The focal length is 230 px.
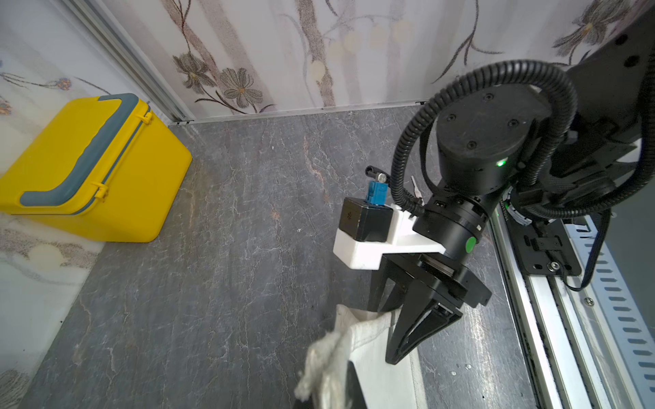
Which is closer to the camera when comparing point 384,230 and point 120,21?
point 384,230

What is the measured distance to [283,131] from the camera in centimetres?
47.4

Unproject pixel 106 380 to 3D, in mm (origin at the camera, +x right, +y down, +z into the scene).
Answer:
(-326, 241, 330)

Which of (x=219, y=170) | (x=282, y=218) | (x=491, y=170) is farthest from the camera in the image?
(x=219, y=170)

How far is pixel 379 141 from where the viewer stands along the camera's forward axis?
436mm

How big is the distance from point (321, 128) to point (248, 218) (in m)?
0.217

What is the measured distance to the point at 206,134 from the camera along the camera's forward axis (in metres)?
0.499

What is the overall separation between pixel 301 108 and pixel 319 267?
35.6cm

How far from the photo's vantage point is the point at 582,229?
0.314 meters

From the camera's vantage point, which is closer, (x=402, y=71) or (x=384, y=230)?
(x=384, y=230)

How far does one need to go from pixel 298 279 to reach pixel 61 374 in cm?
37.4

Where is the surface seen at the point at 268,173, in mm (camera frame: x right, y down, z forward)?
(-122, -50, 433)

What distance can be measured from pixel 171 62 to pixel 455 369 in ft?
2.241

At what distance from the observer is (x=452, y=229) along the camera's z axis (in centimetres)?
17.4

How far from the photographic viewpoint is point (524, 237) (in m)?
0.323

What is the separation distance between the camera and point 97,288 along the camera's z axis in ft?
1.262

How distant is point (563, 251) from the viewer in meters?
0.306
